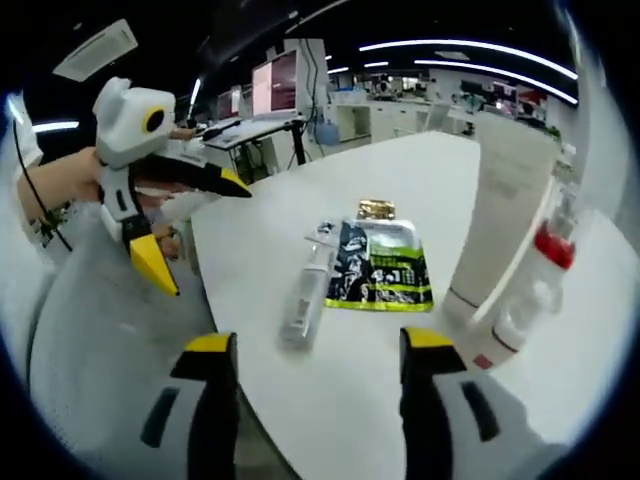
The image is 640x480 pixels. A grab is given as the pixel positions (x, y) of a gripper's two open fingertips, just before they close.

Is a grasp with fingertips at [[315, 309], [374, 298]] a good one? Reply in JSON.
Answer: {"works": false, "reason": "finger_hits_object"}

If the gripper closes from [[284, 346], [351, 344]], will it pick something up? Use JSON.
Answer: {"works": false, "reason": "off_balance"}

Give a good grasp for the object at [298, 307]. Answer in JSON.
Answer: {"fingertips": [[294, 287], [337, 292]]}

